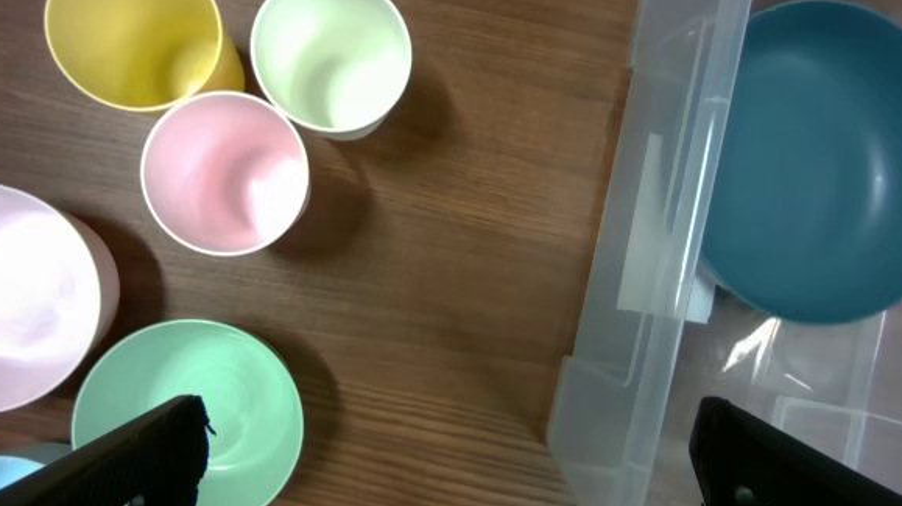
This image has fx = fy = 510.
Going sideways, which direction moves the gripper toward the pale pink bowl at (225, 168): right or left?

left

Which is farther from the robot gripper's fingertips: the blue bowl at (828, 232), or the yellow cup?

the blue bowl

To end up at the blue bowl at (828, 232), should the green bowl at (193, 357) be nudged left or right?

right

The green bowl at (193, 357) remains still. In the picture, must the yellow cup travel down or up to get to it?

down

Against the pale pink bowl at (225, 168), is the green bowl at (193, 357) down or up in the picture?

down

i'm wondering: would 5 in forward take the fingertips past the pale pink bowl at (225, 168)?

no

